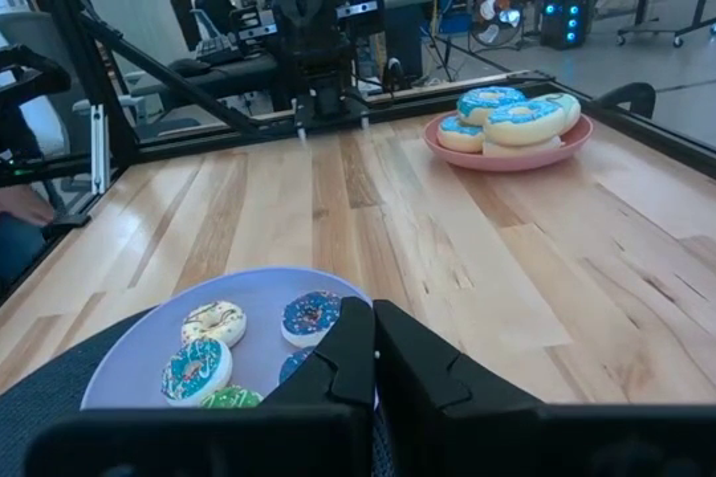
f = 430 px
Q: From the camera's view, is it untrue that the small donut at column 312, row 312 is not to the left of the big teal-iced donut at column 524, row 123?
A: yes
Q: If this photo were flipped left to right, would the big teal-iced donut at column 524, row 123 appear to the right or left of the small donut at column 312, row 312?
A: left
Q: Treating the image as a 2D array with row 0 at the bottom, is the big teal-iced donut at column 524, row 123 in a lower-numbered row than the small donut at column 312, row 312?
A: no
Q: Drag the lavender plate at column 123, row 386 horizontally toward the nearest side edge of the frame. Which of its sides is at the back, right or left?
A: right
